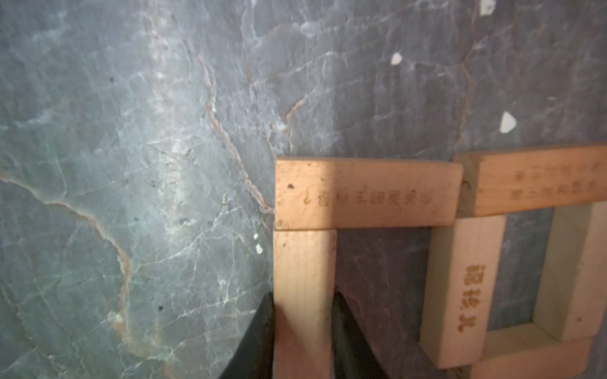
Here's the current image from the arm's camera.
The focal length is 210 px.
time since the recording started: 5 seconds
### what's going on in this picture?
a black gripper is around a light wooden block, next to other wooden blocks laid out on a grey, veined stone-like surface.

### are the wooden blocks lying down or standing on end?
lying down

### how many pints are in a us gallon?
eight pints

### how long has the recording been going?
it's been going for 5 seconds.

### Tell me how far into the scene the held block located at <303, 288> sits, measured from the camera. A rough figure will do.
Depth: 3 inches.

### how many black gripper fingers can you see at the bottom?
two

